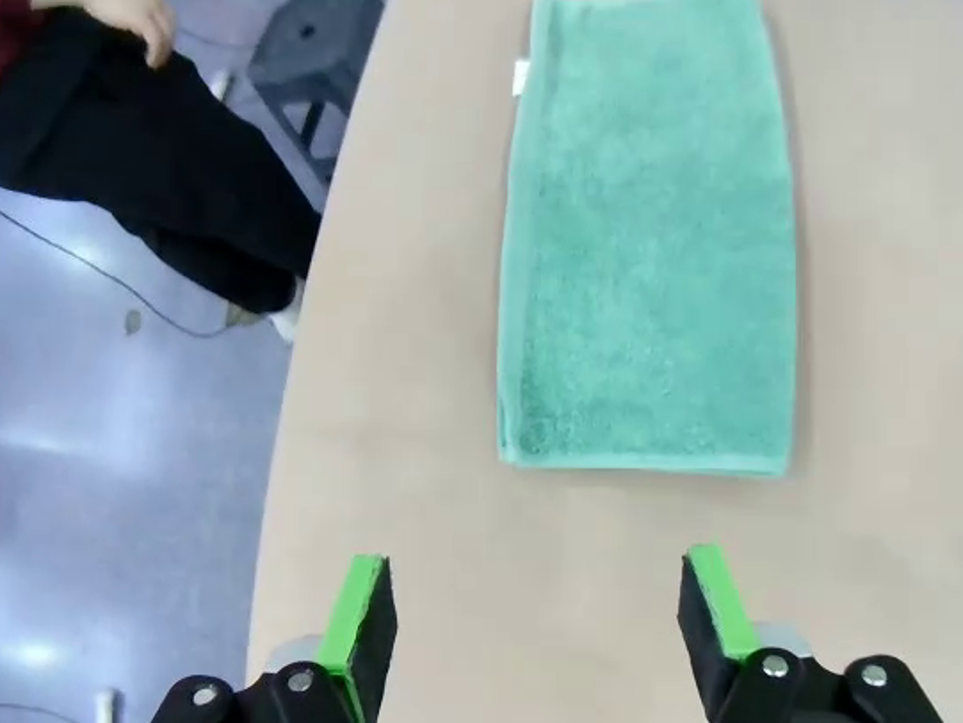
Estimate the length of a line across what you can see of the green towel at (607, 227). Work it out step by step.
True span ≈ 17.3 cm
Edge pixels: (504, 227), (793, 227)
Span in pixels = 793 − 504 = 289 px
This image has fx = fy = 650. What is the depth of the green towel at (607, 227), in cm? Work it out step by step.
Depth = focal length × true span / span in pixels = 650 × 17.3 / 289 = 38.9 cm
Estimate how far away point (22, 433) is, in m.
1.732
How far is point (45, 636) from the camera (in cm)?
154.8
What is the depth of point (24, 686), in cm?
154.5
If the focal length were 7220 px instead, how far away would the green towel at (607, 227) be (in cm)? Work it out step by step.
Depth = focal length × true span / span in pixels = 7220 × 17.3 / 289 = 432.2 cm
